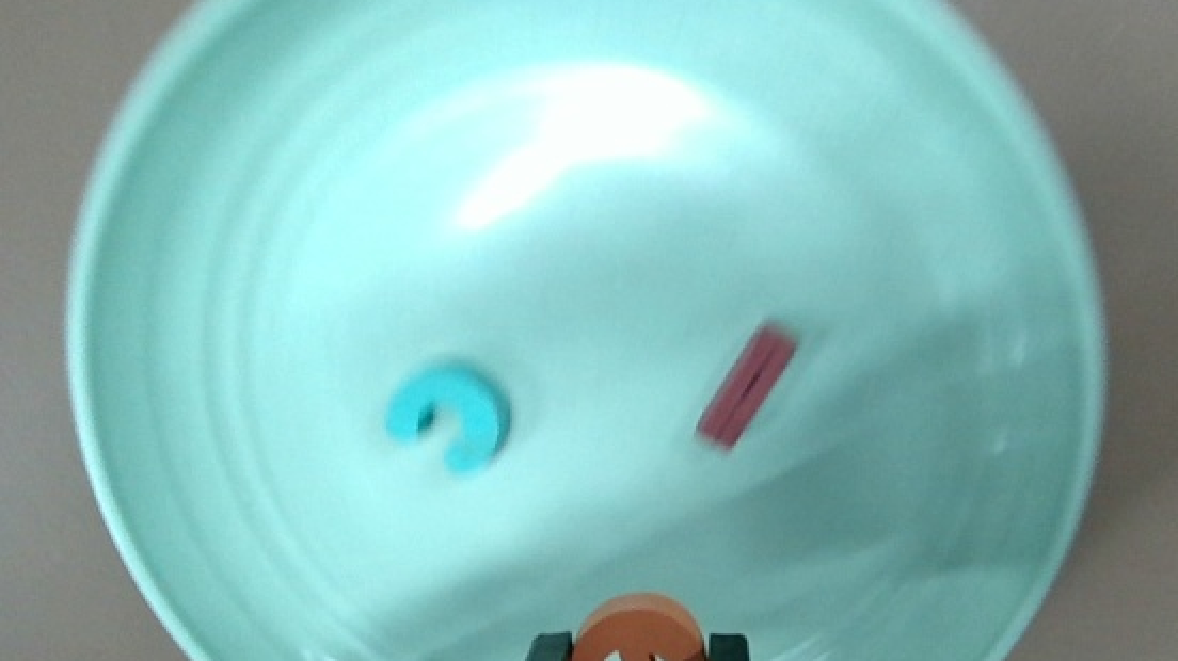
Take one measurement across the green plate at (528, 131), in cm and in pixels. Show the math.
Real size ≈ 19.2 cm
Edges: (69, 319), (1097, 305)
Size in pixels = sqrt((1097 - 69)^2 + (319 - 305)^2) = 1028 px
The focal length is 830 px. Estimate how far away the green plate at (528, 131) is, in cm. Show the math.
Distance from the camera = focal length * real size / size in pixels = 830 * 19.2 / 1028 = 15.5 cm
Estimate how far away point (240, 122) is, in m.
0.156
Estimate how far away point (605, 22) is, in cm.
15.6
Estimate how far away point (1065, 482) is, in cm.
16.3
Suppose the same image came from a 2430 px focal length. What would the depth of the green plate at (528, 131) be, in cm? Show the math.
Distance from the camera = focal length * real size / size in pixels = 2430 * 19.2 / 1028 = 45.4 cm
